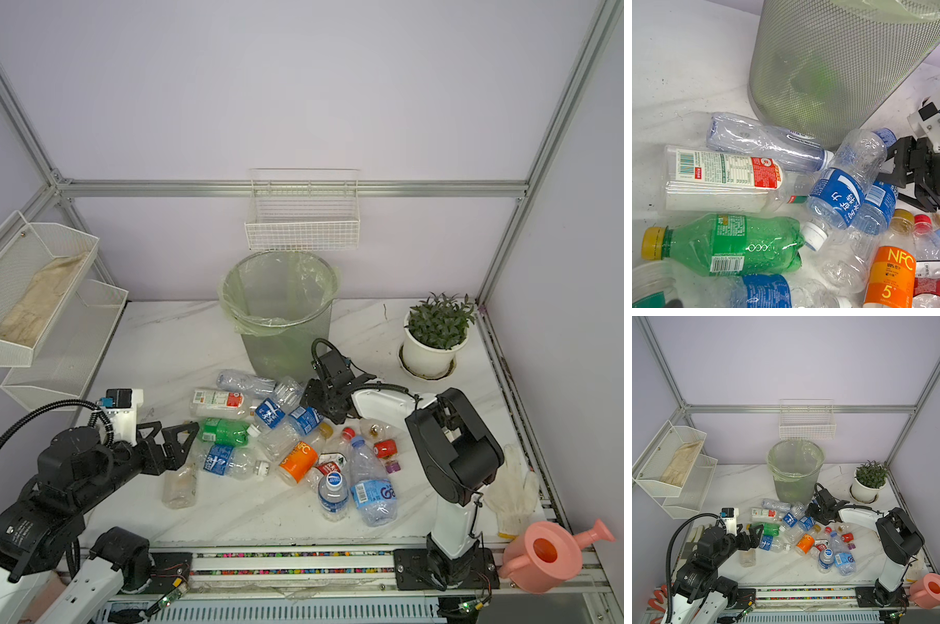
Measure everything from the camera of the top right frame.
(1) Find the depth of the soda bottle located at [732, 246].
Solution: 26.4 centimeters.
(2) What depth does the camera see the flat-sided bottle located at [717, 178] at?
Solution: 28.4 centimeters.
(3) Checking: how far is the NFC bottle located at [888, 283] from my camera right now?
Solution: 31.2 centimeters.
